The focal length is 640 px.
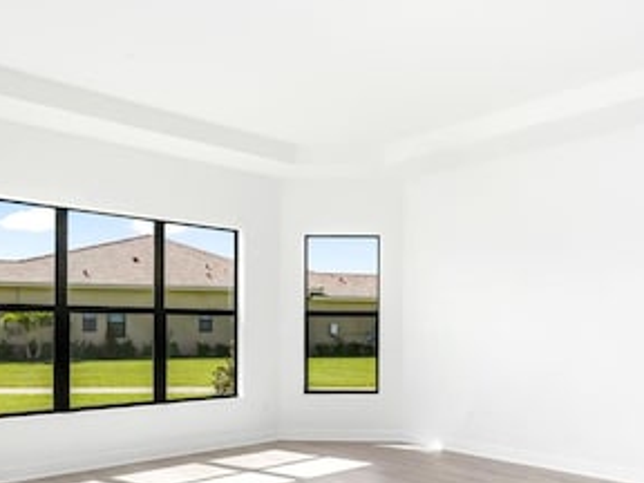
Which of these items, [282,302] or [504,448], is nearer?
[504,448]

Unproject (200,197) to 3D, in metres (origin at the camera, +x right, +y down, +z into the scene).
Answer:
(-1.22, -0.40, 6.62)

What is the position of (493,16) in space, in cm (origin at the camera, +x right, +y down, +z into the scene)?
(103, -131, 398)

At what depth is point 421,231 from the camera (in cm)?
695

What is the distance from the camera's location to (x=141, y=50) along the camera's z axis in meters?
4.57

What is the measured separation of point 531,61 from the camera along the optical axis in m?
4.59

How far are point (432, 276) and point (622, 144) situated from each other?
2.25m

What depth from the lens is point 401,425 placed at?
22.2 ft

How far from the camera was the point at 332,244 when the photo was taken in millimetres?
7328

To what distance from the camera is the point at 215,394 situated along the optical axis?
6.74 m

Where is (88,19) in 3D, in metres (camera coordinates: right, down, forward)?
(-1.40, -1.30, 4.14)

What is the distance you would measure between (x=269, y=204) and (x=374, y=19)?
3425mm

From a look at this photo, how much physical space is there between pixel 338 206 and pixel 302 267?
781mm

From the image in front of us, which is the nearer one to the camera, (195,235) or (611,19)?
(611,19)

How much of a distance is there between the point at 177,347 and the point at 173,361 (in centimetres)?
14

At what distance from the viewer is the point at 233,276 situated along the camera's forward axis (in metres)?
7.03

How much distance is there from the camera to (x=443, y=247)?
264 inches

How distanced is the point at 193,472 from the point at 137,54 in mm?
3344

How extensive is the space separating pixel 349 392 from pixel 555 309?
245 cm

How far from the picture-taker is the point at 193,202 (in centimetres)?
657

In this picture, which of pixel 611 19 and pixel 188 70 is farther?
pixel 188 70

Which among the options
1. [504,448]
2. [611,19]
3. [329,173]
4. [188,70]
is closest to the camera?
[611,19]

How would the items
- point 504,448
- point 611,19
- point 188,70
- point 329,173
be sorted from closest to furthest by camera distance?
1. point 611,19
2. point 188,70
3. point 504,448
4. point 329,173
